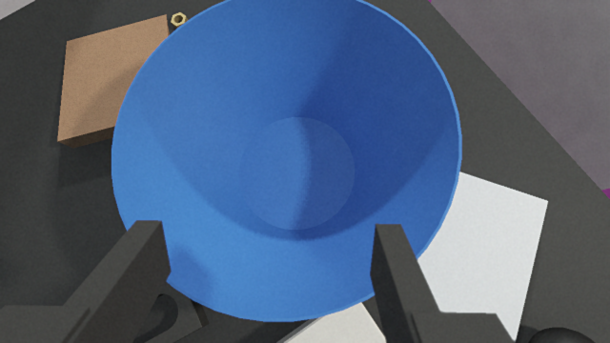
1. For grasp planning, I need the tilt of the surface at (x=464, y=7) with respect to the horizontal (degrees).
90 degrees
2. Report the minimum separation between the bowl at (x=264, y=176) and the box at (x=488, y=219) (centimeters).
4 cm
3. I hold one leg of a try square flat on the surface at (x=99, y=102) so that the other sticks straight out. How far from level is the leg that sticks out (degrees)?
81 degrees
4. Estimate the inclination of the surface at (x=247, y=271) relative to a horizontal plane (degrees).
59 degrees
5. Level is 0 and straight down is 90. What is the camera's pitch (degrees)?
74 degrees
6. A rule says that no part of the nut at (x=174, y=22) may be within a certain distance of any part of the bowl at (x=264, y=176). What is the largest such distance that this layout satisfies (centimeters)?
10 cm
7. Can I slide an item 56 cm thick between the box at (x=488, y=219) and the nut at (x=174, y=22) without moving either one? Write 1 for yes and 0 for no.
0
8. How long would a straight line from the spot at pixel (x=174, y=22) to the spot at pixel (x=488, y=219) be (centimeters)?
31 cm
